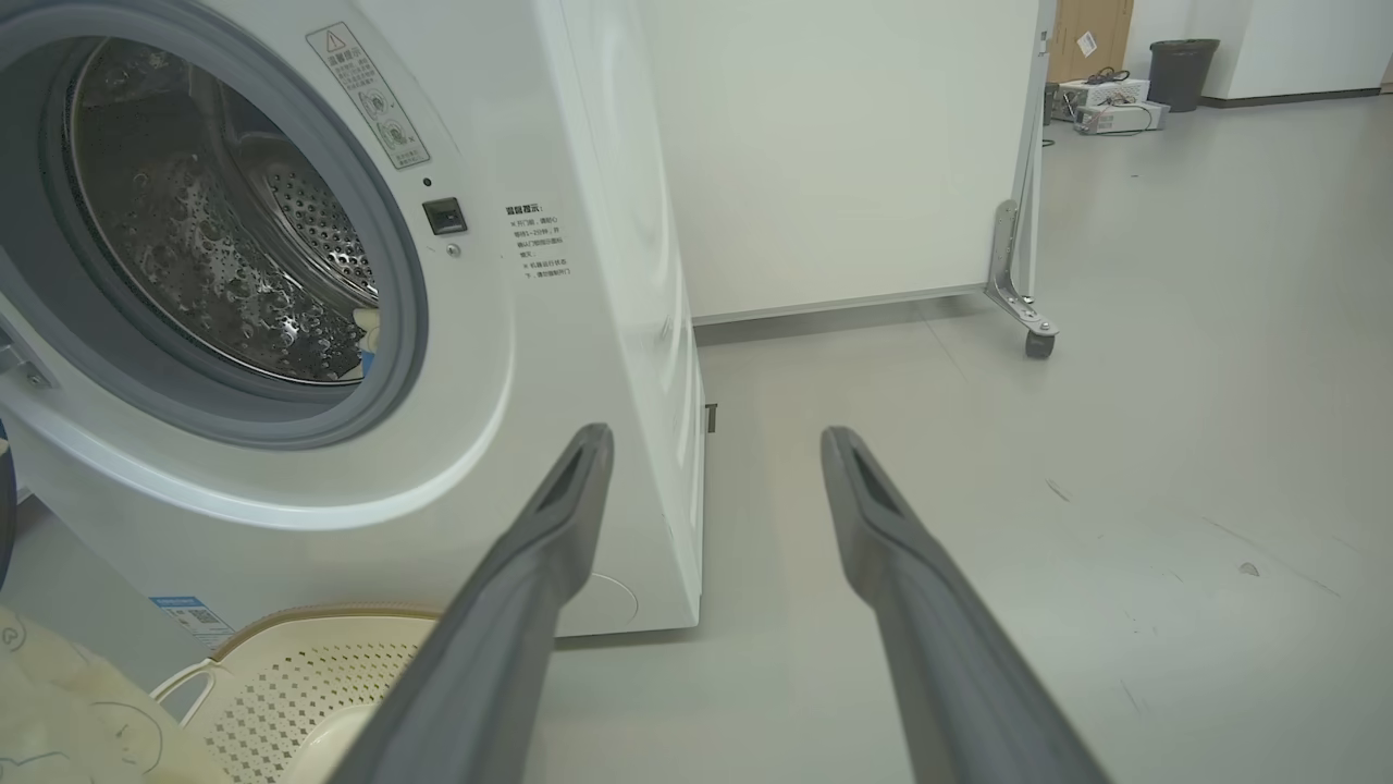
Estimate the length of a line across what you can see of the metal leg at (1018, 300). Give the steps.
Actual size ≈ 26.7 cm
Opposite edges: (994, 223), (1036, 356)
Apparent size = √((1036 - 994)² + (356 - 223)²) = 139 px
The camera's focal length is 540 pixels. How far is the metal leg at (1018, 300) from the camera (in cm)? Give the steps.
Distance = focal length · actual size / apparent size = 540 · 26.7 / 139 = 103.7 cm
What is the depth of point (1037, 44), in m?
0.838
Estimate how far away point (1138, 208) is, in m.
1.471
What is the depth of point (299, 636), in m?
0.515
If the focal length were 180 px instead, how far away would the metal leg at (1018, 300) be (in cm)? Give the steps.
Distance = focal length · actual size / apparent size = 180 · 26.7 / 139 = 34.6 cm
